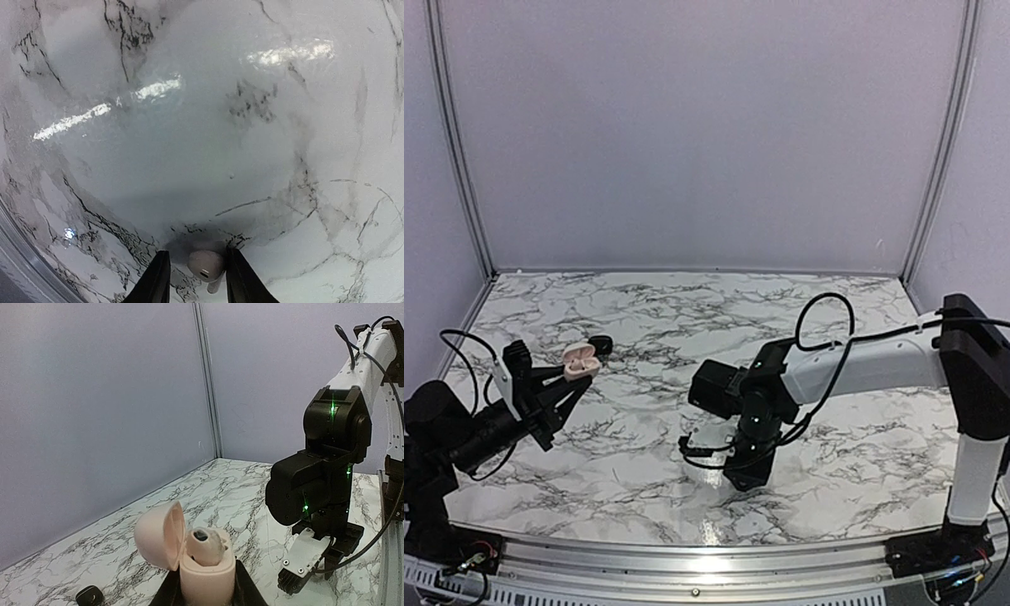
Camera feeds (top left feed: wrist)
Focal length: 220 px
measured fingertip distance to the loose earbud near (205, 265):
0.8 cm.
